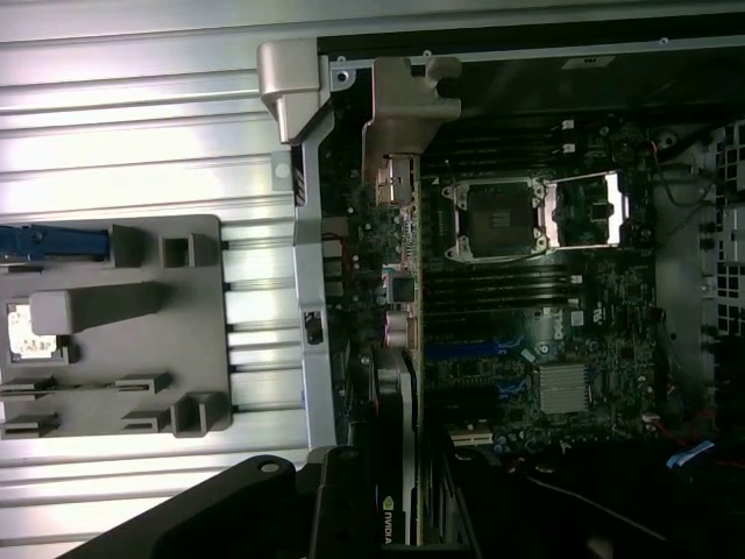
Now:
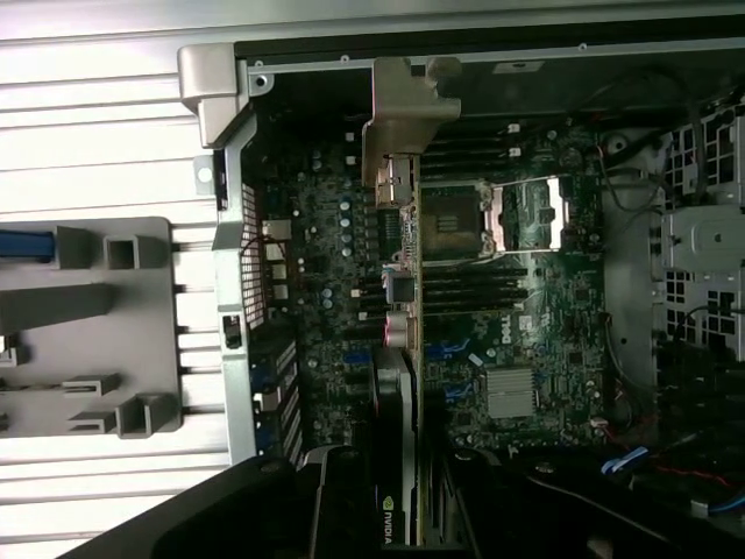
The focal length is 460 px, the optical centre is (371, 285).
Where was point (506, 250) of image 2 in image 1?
[560, 246]
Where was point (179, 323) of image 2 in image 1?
[229, 321]
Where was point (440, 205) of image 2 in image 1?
[493, 202]
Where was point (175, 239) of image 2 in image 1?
[224, 237]
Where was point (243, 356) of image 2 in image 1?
[325, 352]
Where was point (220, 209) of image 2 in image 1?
[296, 204]
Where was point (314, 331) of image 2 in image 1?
[367, 328]
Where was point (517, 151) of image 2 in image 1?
[571, 148]
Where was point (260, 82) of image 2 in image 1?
[341, 77]
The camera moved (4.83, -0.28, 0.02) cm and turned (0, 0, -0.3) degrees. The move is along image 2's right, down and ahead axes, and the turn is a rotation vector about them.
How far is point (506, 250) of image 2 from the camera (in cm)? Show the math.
Same point in image 1: (560, 246)
Lens distortion: small
Corrected for the turn = (560, 246) rotated by (0, 0, 0.3) degrees = (560, 247)
Disparity in x = 560 - 506 = 54 px
Pixels from centre = 560 - 371 = 189 px
Depth = (focal length * move right - pixels from centre * move ahead) / disparity = (460 * 4.83 - 189 * 0.02) / 54 = (2221.8 - 3.78) / 54 = 2218.02 / 54 = 41.1 cm
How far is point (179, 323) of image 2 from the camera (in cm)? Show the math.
Same point in image 1: (229, 321)
Lens distortion: small
Corrected for the turn = (229, 321) rotated by (0, 0, 0.3) degrees = (229, 320)
Disparity in x = 229 - 179 = 50 px
Pixels from centre = 229 - 371 = -142 px
Depth = (focal length * move right - pixels from centre * move ahead) / disparity = (460 * 4.83 - (-142) * 0.02) / 50 = (2221.8 - (-2.84)) / 50 = 2224.64 / 50 = 44.5 cm
